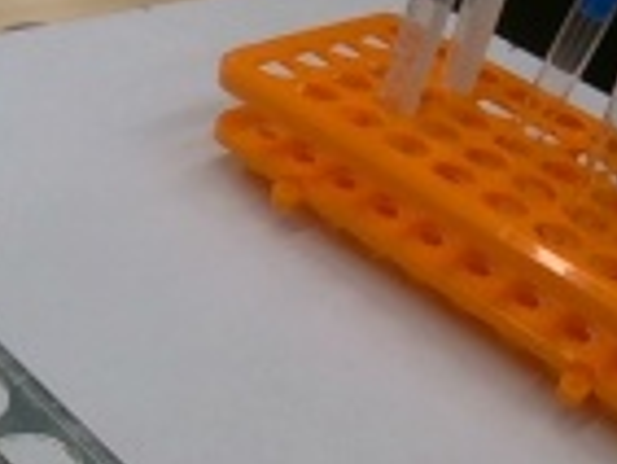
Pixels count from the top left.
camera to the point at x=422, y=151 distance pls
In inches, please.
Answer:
Close to 14.5 in.
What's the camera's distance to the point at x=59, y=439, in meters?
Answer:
The depth is 0.177 m.
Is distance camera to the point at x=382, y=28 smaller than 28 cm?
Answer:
no
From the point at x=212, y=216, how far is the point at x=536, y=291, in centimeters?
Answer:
Approximately 13.0 cm.
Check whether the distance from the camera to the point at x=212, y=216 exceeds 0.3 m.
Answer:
yes
